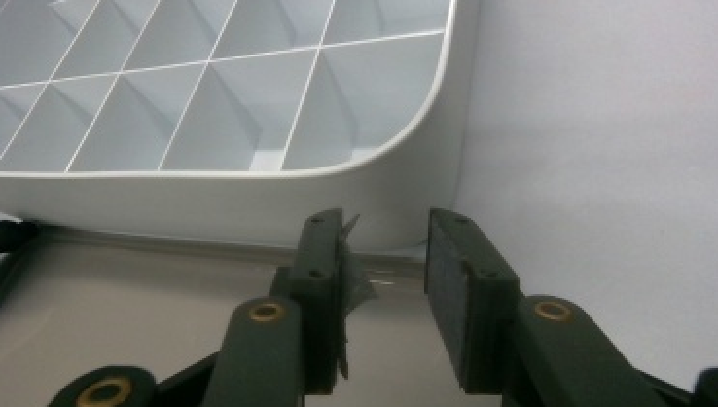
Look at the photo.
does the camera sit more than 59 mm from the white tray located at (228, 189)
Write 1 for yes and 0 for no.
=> 1
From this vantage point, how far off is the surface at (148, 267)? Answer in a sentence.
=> It's 223 mm away.
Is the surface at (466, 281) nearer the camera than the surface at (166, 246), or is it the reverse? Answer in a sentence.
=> The surface at (466, 281) sits closer.
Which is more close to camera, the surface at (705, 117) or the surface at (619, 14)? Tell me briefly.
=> The surface at (705, 117), by the look of it.
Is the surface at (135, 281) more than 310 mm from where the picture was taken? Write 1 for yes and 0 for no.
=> 0
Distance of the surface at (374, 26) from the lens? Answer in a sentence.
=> It's roughly 239 mm from the lens.
